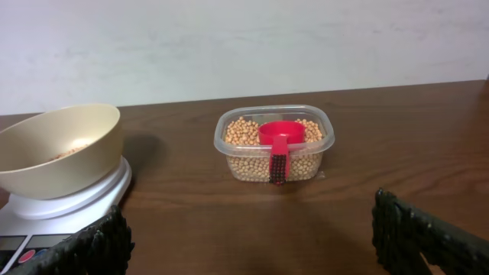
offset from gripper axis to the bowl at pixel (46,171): Left: 21.0 cm, then down: 7.3 cm
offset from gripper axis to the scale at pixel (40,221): Left: 24.4 cm, then down: 14.6 cm
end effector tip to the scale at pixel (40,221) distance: 32.3 cm
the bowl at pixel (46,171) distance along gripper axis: 15.0 cm
